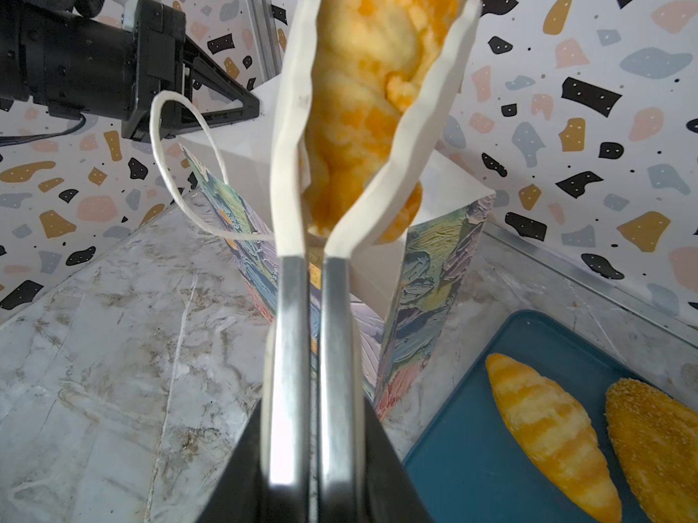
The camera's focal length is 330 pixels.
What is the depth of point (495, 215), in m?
0.524
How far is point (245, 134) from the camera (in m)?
0.283
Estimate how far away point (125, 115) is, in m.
0.234
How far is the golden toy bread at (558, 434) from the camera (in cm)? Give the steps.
True span ≈ 6.5 cm
Opposite edges: (529, 457), (586, 414)
Span in the image = √((586 - 529)² + (457 - 414)²) = 71 px
Depth = focal length · true span / span in the image = 330 · 6.5 / 71 = 30.2 cm
